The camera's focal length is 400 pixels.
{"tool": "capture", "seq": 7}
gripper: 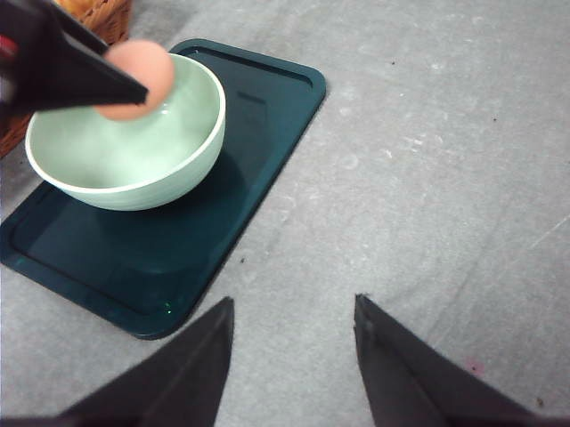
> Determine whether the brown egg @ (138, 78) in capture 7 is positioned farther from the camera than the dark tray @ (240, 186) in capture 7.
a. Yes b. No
b
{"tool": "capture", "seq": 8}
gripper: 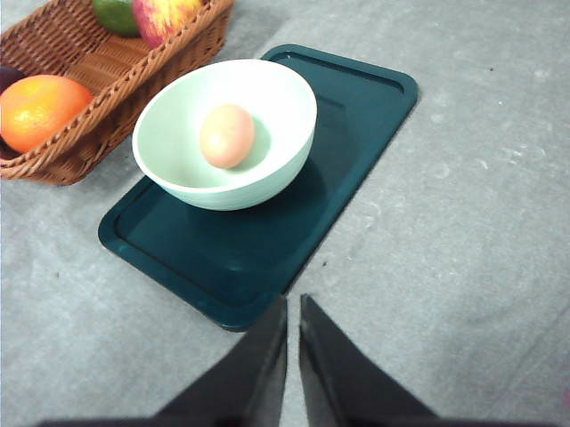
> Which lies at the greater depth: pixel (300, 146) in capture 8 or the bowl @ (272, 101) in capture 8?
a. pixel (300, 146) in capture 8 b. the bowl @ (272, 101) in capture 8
b
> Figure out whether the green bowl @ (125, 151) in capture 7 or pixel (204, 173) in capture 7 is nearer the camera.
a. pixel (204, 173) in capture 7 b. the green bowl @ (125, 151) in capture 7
a
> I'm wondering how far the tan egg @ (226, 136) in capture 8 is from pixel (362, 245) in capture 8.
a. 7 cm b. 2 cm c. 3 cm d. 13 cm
d
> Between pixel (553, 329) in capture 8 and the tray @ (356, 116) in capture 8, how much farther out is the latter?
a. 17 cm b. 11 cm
b
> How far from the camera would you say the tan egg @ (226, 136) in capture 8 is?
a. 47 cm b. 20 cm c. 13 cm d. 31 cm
d
